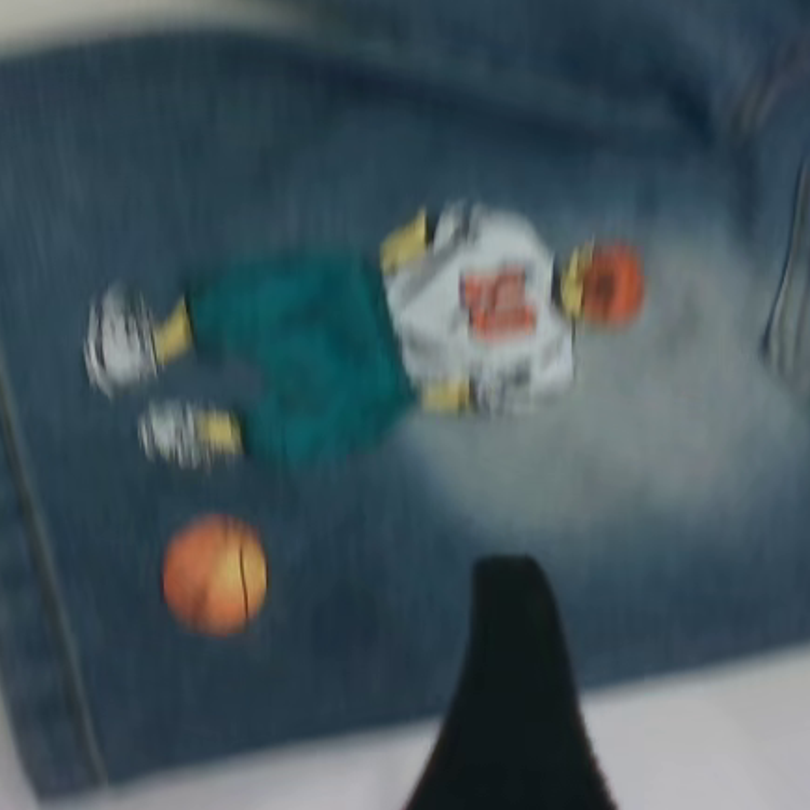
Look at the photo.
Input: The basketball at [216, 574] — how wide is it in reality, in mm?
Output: Close to 23mm.
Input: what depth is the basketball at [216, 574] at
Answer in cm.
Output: About 25.6cm.
